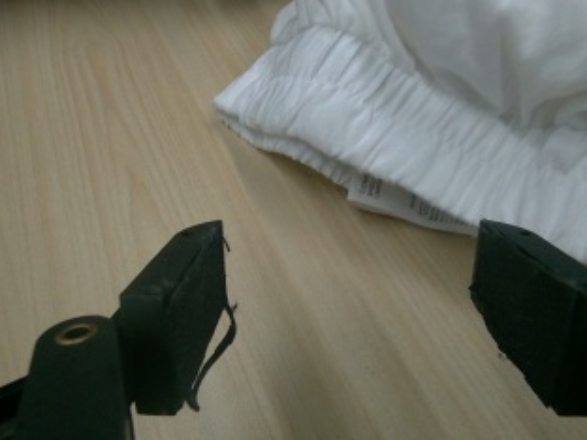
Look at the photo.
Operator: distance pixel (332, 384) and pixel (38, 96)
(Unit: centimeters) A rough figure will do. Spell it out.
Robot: Twenty centimetres
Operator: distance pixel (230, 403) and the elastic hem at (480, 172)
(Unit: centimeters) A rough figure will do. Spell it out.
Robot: Eleven centimetres
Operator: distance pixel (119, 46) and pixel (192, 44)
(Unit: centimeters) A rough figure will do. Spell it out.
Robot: Four centimetres
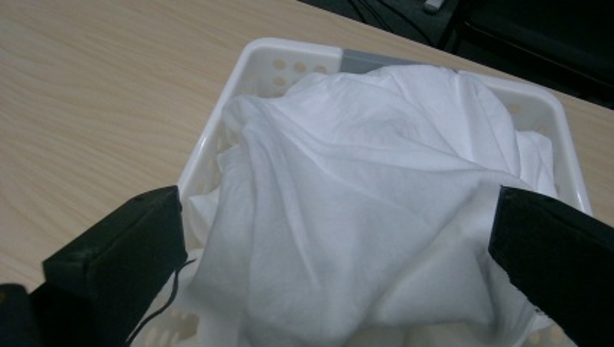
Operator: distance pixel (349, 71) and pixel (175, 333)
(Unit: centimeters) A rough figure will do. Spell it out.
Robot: Twenty centimetres
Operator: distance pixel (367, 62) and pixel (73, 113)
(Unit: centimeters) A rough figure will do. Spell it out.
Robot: Twenty-seven centimetres
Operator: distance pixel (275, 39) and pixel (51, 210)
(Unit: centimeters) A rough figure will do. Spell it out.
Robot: Twenty-two centimetres
